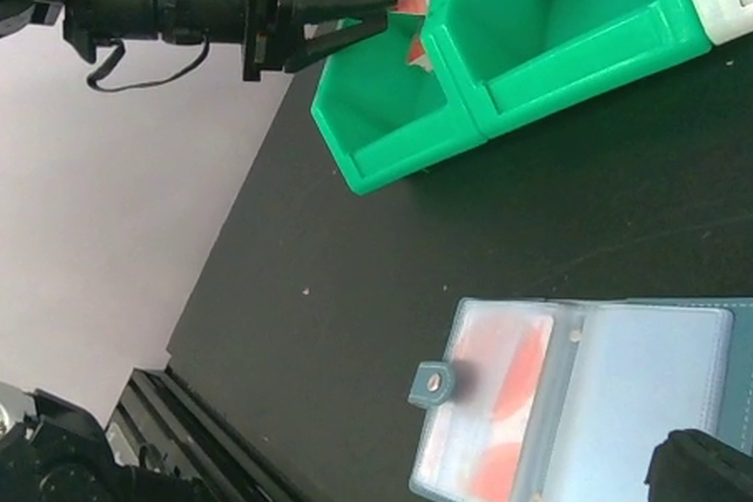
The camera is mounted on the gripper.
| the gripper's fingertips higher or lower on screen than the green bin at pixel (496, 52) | lower |
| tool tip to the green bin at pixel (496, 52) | 31.1 cm |
